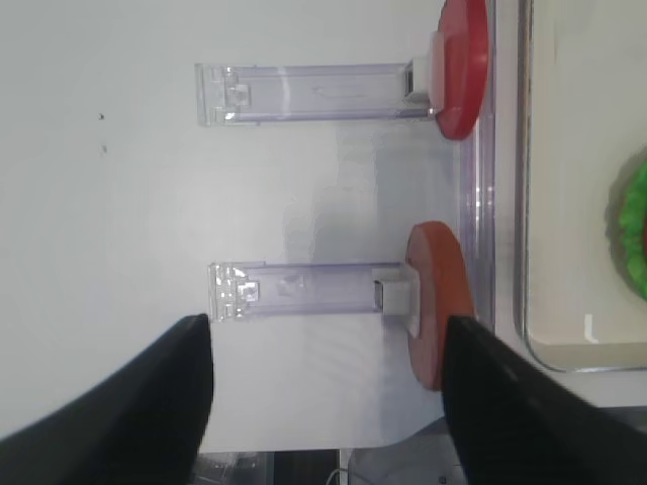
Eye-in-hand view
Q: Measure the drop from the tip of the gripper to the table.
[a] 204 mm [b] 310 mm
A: a
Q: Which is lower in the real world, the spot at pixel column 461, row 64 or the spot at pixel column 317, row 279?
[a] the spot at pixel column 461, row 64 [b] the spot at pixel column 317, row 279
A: b
